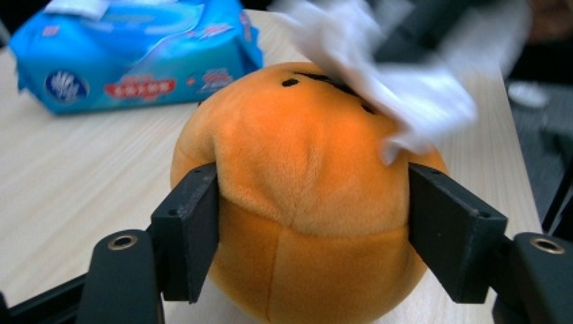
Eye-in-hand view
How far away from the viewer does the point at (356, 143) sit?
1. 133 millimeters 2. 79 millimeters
2. 79 millimeters
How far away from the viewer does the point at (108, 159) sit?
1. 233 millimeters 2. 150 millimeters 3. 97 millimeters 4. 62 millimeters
1. 233 millimeters
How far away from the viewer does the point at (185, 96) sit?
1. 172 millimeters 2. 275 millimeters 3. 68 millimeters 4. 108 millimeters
2. 275 millimeters
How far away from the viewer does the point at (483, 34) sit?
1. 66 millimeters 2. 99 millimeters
2. 99 millimeters
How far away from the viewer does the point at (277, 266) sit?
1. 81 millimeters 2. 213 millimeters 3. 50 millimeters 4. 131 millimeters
1. 81 millimeters
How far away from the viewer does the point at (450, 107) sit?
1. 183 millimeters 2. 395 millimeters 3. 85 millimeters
3. 85 millimeters
